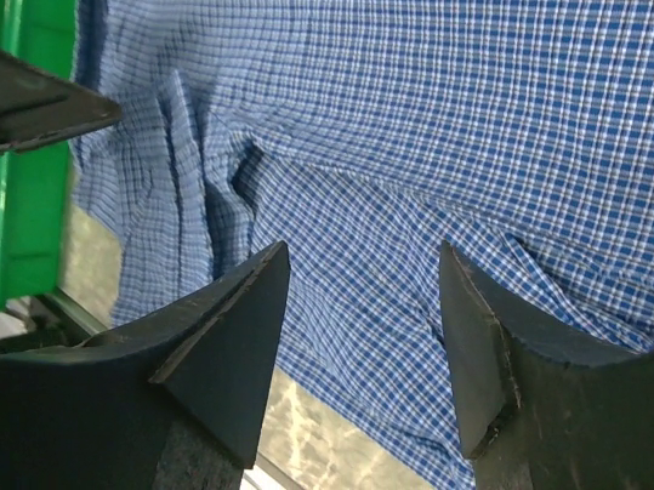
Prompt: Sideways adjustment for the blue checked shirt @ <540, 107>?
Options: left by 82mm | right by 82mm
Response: right by 82mm

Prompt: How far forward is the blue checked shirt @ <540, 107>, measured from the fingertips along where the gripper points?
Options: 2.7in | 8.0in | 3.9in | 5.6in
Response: 3.9in

